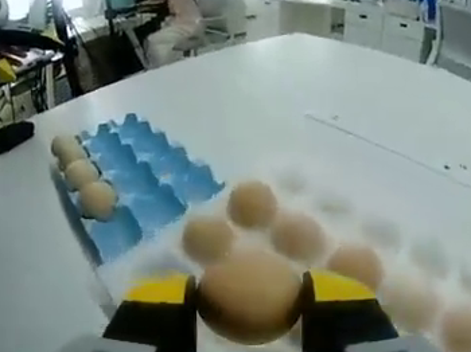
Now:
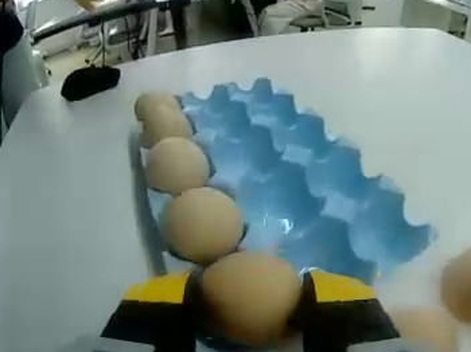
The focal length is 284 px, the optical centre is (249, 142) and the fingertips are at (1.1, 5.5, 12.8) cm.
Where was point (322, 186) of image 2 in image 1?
[186, 196]
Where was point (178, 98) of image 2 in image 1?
[78, 137]
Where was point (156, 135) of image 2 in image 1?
[68, 162]
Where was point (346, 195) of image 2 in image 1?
[204, 199]
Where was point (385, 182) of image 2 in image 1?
[226, 184]
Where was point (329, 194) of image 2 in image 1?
[191, 201]
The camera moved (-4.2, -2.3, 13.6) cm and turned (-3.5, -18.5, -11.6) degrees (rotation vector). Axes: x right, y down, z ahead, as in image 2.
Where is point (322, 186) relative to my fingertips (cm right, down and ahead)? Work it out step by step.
In image 1: (186, 196)
Lens distortion: too large to triangulate
Depth by eye ≈ 18.1 cm
Right of the camera ≈ 4.8 cm
Down from the camera ≈ 2.9 cm
From the fingertips = (right, down, depth) - fingertips = (4.8, 2.9, 18.1) - (1.1, 5.5, 12.8) = (3.7, -2.6, 5.3) cm
Between the fingers? no
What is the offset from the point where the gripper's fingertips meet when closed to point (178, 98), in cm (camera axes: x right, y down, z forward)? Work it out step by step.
In image 1: (78, 137)
Lens distortion: too large to triangulate
Depth by eye ≈ 27.3 cm
Right of the camera ≈ -7.1 cm
Down from the camera ≈ -4.3 cm
From the fingertips = (right, down, depth) - fingertips = (-7.1, -4.3, 27.3) - (1.1, 5.5, 12.8) = (-8.2, -9.8, 14.5) cm
Between the fingers? no
